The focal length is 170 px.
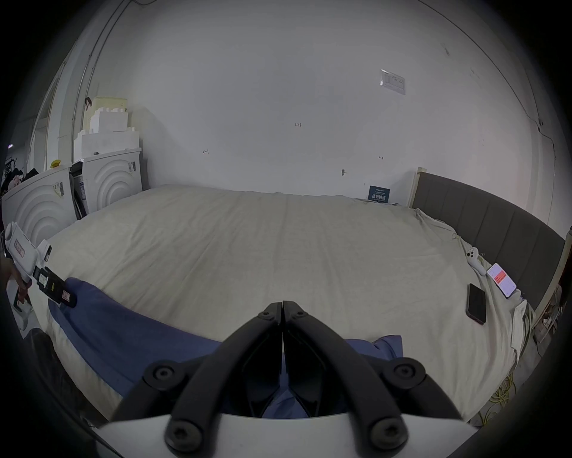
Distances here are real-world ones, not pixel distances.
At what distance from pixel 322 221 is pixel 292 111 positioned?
0.787 meters

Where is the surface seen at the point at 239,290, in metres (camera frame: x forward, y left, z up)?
(0.302, 0.089, -0.115)

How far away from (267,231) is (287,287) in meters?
0.237

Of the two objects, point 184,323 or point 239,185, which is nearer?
point 184,323

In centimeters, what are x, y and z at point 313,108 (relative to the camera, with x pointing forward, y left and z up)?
(90.8, -17.6, 77.9)

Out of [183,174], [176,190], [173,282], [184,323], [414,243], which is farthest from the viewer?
[183,174]

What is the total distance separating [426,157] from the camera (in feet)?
3.150

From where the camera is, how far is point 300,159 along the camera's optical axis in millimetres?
1054

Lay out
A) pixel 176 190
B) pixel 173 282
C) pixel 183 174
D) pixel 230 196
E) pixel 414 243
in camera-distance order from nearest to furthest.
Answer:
1. pixel 173 282
2. pixel 414 243
3. pixel 230 196
4. pixel 176 190
5. pixel 183 174

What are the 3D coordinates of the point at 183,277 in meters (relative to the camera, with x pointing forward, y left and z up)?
(0.306, 0.215, -0.100)

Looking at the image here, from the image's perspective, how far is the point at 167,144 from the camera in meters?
1.007

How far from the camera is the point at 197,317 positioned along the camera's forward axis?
0.232 m

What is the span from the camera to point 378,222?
0.678 metres

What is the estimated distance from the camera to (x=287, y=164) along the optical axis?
1071 mm

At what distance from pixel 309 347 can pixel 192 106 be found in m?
1.433

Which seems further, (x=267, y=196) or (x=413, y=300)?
(x=267, y=196)

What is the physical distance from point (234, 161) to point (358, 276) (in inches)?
41.29

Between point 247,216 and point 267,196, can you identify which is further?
point 267,196

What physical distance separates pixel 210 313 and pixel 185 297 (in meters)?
0.062

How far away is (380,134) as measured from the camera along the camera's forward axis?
942mm

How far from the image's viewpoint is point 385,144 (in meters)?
0.968

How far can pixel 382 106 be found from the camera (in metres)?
0.851

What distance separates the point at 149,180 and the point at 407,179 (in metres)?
2.126
